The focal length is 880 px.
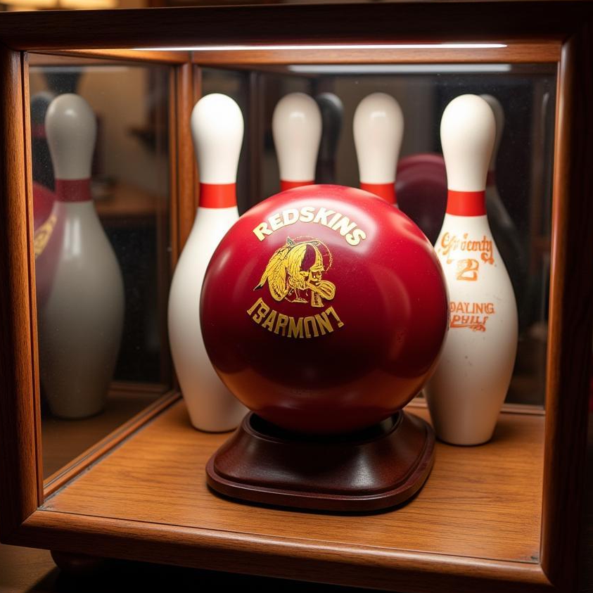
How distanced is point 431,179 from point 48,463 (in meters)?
0.44

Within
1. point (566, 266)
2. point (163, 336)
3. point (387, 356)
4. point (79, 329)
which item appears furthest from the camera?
point (163, 336)

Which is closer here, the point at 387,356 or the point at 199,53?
the point at 387,356

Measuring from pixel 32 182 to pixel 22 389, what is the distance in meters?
0.16

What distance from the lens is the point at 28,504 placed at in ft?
2.23

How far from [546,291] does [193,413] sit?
1.32 ft

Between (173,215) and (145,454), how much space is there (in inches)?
11.2

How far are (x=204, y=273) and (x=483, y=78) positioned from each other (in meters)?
0.32

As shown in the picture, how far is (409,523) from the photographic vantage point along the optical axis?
66 centimetres

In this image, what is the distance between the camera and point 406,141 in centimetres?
88

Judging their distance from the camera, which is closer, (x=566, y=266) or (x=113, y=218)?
(x=566, y=266)

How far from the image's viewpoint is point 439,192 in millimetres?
854

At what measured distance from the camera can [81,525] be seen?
0.67 metres

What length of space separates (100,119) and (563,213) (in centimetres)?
48

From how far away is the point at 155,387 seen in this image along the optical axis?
945 millimetres

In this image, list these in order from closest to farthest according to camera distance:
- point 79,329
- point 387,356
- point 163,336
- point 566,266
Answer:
point 566,266 → point 387,356 → point 79,329 → point 163,336

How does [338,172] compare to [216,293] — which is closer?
[216,293]

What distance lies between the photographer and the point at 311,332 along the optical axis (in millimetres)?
645

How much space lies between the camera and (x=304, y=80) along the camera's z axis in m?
0.89

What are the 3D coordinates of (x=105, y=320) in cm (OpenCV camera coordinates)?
(-18, 2, 84)

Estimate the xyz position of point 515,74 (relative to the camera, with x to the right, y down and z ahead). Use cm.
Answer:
(21, -21, 84)

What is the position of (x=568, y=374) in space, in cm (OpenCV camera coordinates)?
(17, 5, 55)

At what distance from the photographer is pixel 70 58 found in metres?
0.72
